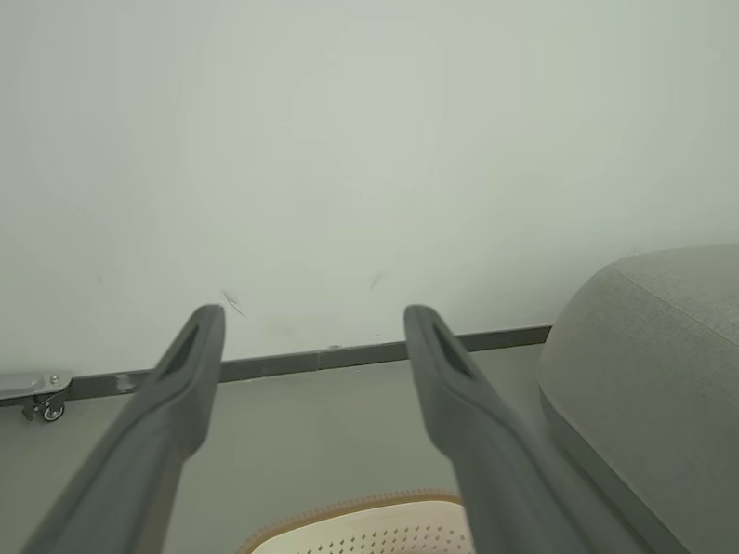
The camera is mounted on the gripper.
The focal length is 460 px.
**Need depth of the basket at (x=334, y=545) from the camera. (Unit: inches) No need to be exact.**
19 inches

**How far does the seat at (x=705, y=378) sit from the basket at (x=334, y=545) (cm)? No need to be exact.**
43 centimeters

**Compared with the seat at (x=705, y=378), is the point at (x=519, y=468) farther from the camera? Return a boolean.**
false

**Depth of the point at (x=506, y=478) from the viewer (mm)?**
64 millimeters

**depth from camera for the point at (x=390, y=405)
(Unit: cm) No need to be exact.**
84 centimeters

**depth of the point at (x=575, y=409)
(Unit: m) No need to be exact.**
0.69 meters

